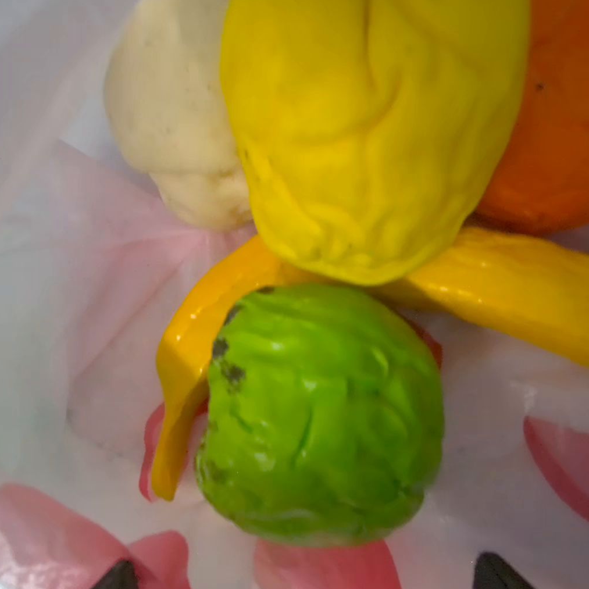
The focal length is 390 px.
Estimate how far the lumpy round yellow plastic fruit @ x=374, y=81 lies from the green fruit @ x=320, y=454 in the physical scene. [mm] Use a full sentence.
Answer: The green fruit @ x=320, y=454 and the lumpy round yellow plastic fruit @ x=374, y=81 are 69 millimeters apart.
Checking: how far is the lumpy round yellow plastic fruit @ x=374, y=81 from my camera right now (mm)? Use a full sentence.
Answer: The depth at the lumpy round yellow plastic fruit @ x=374, y=81 is 70 millimeters.
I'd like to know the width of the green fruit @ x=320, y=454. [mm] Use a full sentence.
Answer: For the green fruit @ x=320, y=454, the width is 58 millimeters.
